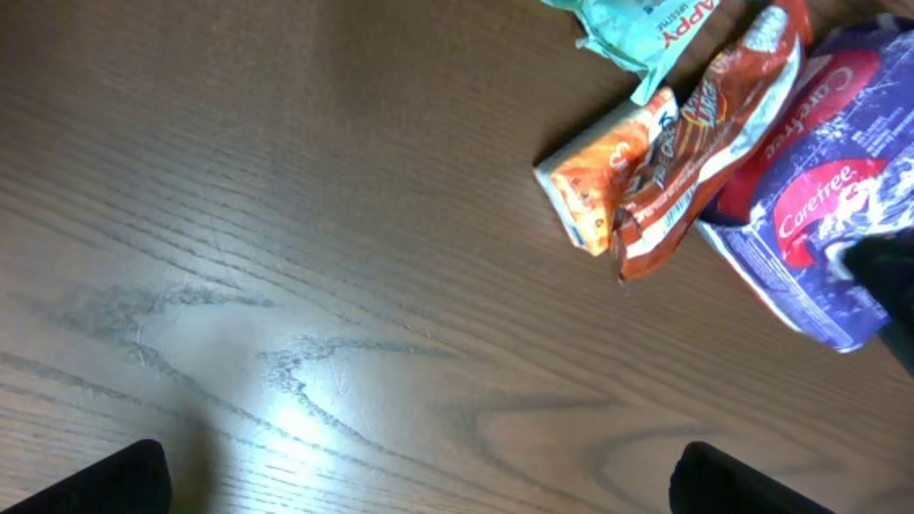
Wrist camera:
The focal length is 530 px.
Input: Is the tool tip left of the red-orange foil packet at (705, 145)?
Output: Yes.
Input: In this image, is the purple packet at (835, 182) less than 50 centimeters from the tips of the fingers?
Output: Yes.
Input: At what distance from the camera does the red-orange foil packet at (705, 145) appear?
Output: 24.6 centimeters.
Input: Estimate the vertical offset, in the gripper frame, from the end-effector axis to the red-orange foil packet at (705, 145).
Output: Up: 2.2 centimeters.
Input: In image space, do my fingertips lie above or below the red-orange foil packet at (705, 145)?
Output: Below.
